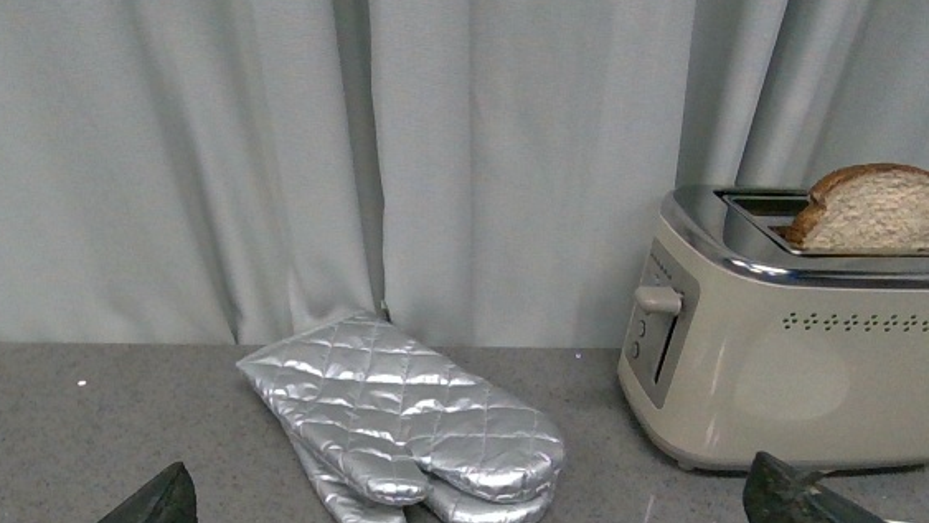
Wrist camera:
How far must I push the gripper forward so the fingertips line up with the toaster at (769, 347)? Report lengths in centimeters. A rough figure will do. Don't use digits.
thirty-one centimetres

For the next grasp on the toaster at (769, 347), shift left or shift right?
right

